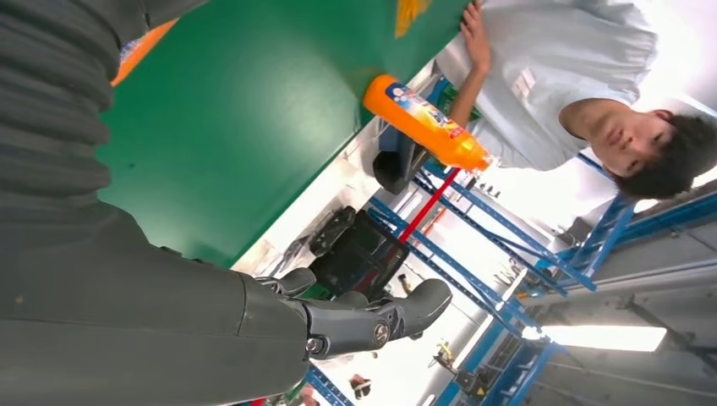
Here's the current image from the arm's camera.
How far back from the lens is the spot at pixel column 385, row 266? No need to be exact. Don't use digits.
seventy-nine inches

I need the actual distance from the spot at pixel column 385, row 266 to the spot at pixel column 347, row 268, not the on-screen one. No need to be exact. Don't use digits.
eight inches

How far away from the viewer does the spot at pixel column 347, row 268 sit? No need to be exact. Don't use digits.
seventy-nine inches

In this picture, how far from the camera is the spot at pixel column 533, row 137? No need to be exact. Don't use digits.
thirty-eight inches

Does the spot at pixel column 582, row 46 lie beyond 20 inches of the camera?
yes

